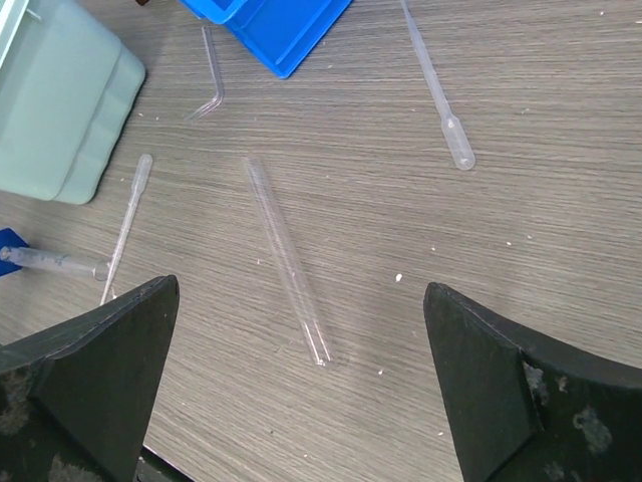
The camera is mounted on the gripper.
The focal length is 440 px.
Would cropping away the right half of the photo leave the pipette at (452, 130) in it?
no
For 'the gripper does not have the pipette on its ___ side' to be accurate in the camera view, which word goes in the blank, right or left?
left
